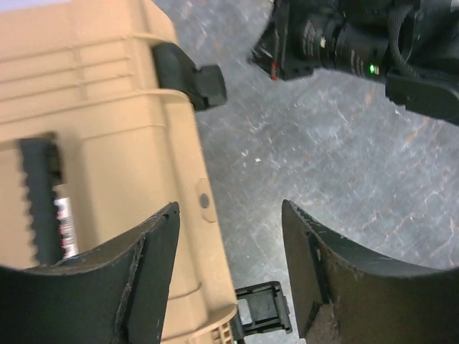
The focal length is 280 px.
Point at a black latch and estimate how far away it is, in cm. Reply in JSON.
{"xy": [203, 84], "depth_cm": 30.6}
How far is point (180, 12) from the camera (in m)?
0.496
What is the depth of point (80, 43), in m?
0.246
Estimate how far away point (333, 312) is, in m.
0.074
